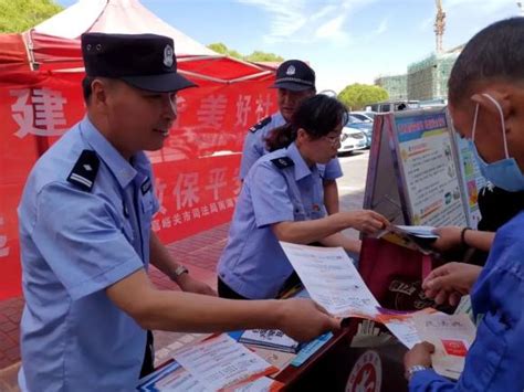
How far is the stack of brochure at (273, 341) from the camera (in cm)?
123.4
